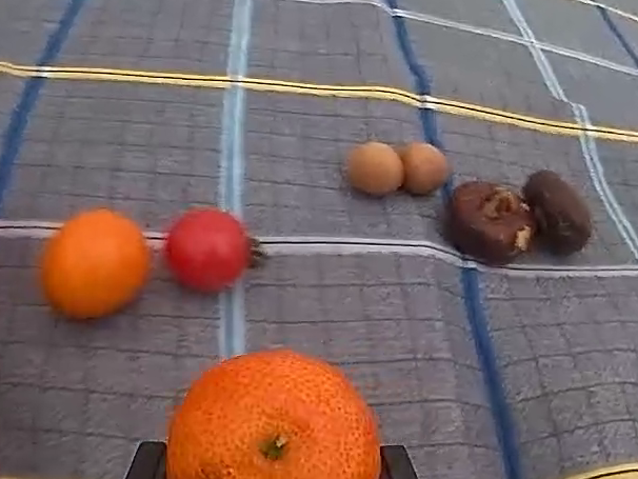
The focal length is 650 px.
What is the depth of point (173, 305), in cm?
24.6
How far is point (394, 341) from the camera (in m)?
0.247
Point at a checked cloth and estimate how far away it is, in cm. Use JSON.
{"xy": [583, 423], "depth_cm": 21.8}
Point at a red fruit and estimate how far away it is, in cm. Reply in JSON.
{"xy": [207, 251], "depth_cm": 23.3}
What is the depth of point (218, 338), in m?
0.241
